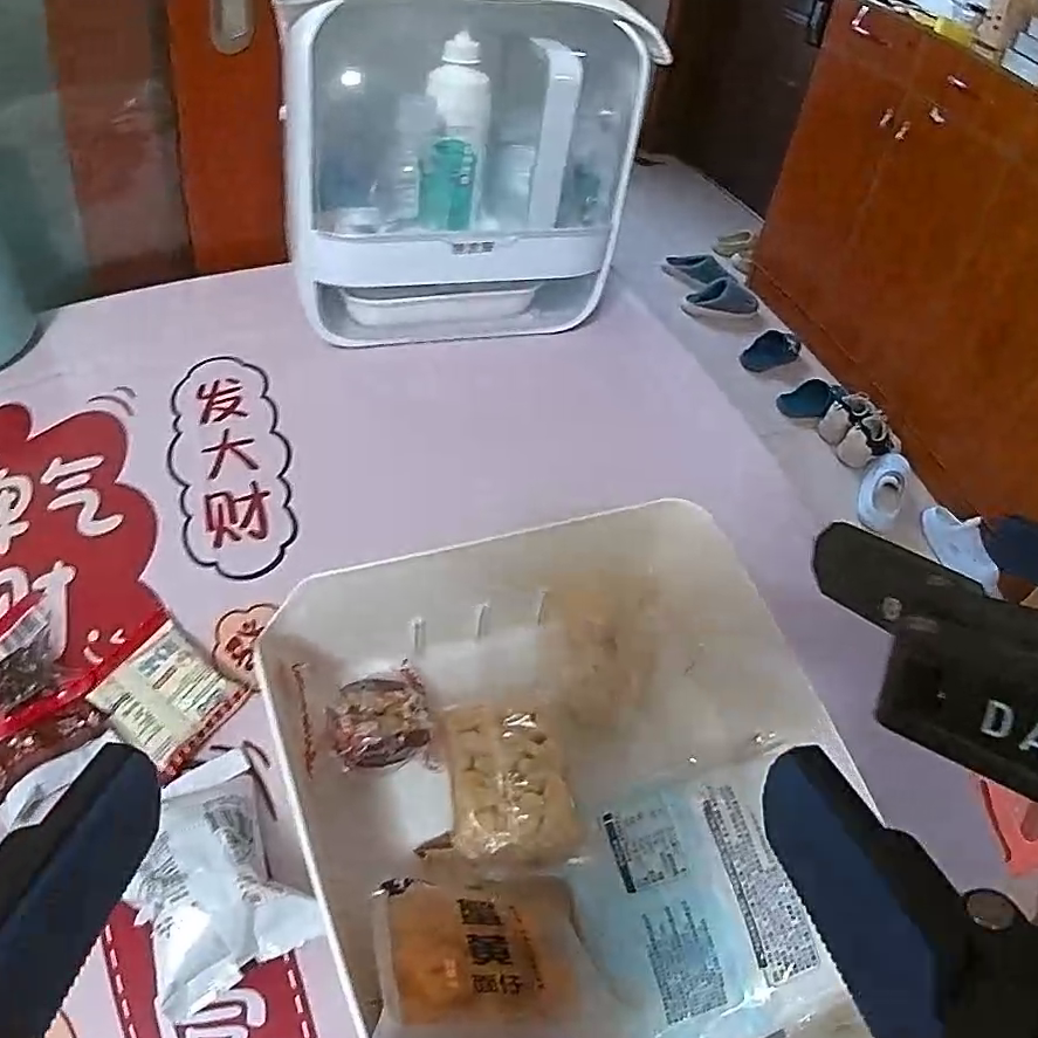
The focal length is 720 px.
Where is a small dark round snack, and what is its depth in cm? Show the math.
Position in the image: (378, 721)
Opposite edges: (369, 677), (391, 765)
Span in the image = sqrt((391 - 369)^2 + (765 - 677)^2) = 91 px
Real span ≈ 4.7 cm
Depth = focal length * real span / span in the image = 720 * 4.7 / 91 = 37.2 cm
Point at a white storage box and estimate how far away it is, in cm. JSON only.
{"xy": [460, 165], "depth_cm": 48.4}
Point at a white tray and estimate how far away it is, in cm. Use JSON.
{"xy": [343, 598], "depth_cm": 34.2}
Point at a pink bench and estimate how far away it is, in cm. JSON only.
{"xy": [460, 434], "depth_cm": 51.7}
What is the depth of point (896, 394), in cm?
163.7
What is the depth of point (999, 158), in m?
1.102
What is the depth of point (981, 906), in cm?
6.2
